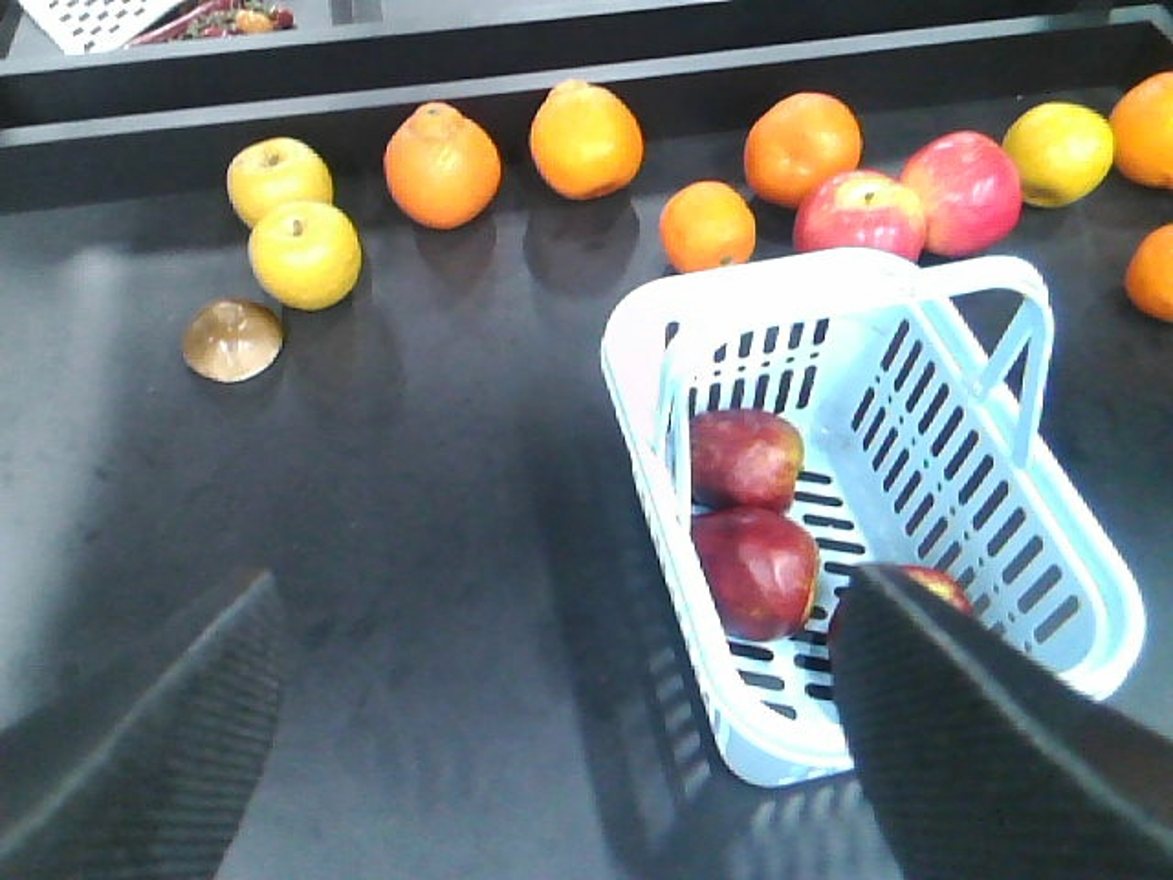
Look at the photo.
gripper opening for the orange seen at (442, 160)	3.6 inches
